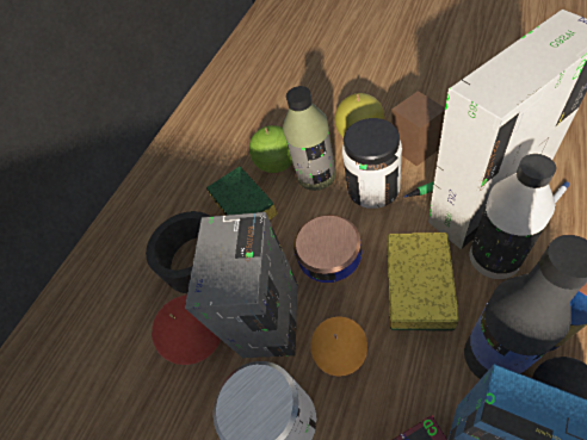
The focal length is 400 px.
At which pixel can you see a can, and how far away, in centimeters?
(328, 248), 49.5 centimeters

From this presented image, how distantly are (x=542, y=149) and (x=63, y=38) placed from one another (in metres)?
0.675

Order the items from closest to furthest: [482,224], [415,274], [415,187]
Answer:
[482,224] → [415,274] → [415,187]

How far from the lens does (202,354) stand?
1.471 feet

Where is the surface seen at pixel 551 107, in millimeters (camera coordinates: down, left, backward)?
(-108, -248, -371)

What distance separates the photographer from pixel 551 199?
0.364m

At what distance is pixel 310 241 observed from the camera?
0.506m

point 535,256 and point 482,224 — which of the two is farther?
point 535,256

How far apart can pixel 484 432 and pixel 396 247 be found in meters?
0.244

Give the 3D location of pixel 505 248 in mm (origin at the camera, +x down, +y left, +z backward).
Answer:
(30, -223, -409)

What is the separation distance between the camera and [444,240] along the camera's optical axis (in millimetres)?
473

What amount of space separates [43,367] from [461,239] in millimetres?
538

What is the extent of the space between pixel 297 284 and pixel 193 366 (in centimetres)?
15.5

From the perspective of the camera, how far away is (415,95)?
55.3cm

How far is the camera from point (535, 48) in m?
0.355

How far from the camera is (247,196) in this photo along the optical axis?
0.572m

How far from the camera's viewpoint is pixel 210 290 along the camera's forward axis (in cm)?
35.0
